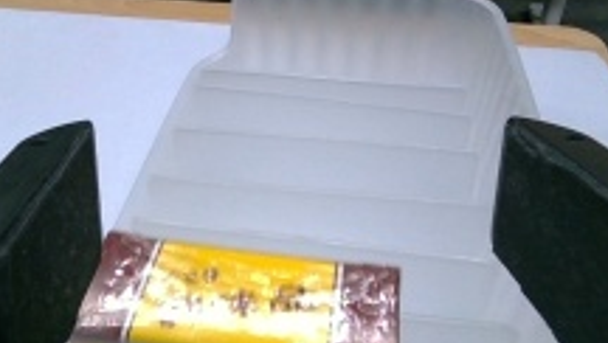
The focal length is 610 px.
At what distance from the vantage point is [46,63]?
0.404 metres

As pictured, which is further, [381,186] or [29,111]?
[29,111]

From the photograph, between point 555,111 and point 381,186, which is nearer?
point 381,186

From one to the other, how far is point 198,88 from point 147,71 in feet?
0.435

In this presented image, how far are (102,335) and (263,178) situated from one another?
140 millimetres

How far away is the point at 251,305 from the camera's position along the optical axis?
4.46 inches

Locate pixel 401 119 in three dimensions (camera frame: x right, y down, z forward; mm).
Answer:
(41, -23, 265)

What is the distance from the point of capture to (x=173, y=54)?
416mm

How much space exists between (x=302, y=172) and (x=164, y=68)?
0.197m

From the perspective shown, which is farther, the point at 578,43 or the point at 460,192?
the point at 578,43

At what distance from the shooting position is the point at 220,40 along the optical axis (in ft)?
1.424

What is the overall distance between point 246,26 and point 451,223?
0.145 meters

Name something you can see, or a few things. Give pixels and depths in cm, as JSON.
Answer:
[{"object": "small yellow-and-maroon box", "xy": [243, 338], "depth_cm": 10.9}]

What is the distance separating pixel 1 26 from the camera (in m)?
0.438

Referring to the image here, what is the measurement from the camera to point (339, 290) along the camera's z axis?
0.117 meters

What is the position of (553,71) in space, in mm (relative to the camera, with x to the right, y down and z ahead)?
(164, -67, 418)

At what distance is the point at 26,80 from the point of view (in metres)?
0.387

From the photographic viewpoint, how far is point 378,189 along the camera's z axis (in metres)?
0.240
